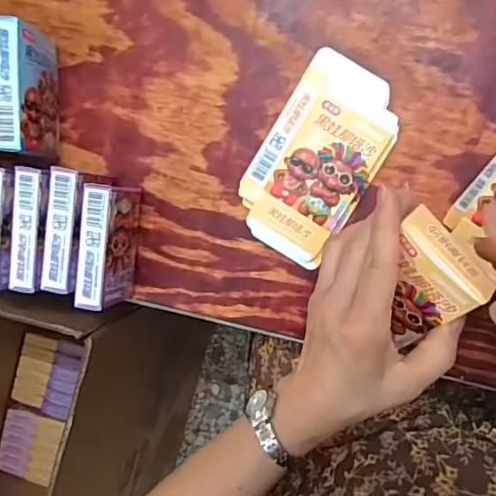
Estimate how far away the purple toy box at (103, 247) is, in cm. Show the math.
Edge pixels: (111, 186), (101, 311)
Actual size: about 9.9 cm
Apparent size = sqrt((111 - 101)^2 + (311 - 186)^2) = 125 px
Focal length: about 530 px
Depth = focal length * actual size / apparent size = 530 * 9.9 / 125 = 42.0 cm
